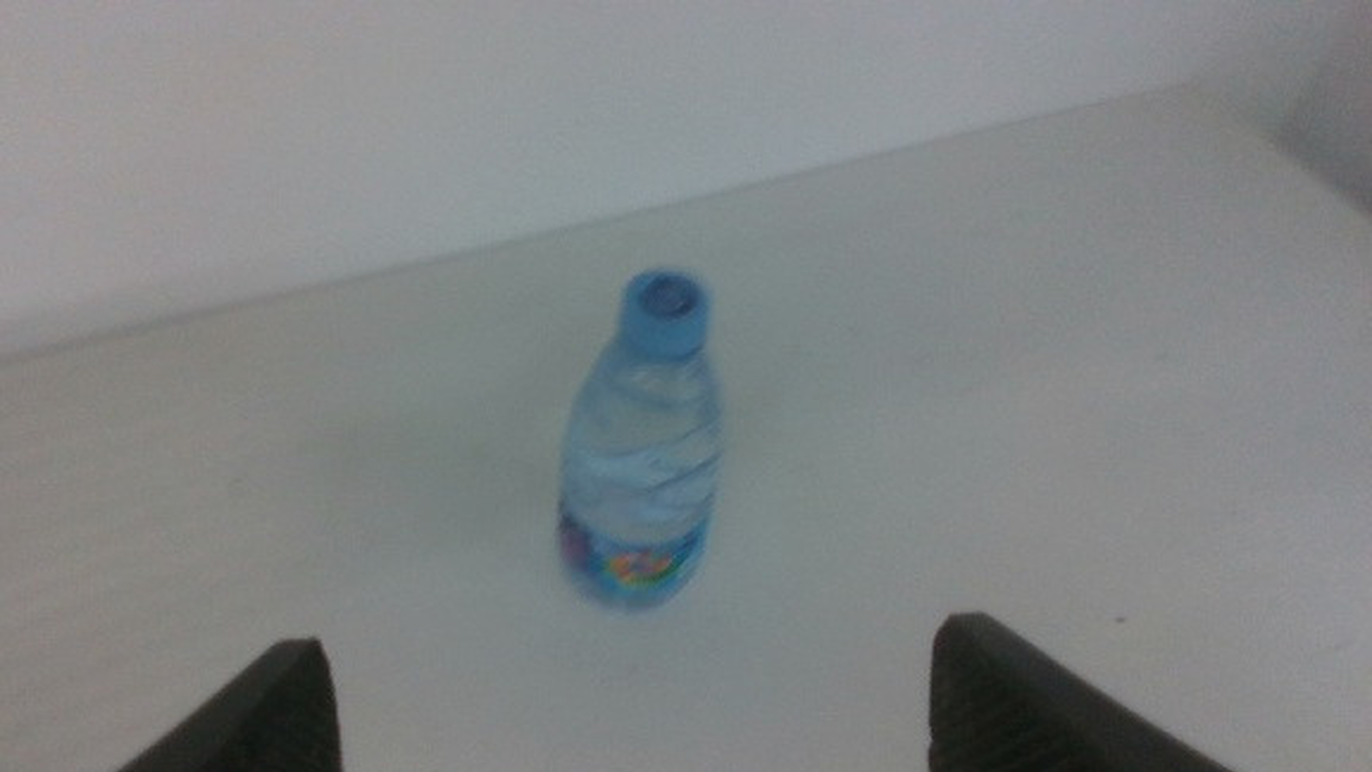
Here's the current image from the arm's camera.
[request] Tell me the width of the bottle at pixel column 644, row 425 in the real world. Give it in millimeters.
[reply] About 59 mm across.
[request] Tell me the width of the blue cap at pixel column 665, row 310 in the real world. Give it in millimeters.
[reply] About 30 mm across.
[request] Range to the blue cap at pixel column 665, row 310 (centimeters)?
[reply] 36.8 cm, roughly.
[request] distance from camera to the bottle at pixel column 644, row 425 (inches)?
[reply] Its depth is about 15.3 in.
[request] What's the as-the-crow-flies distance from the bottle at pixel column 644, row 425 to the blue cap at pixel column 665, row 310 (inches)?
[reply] Around 1.8 in, point to point.
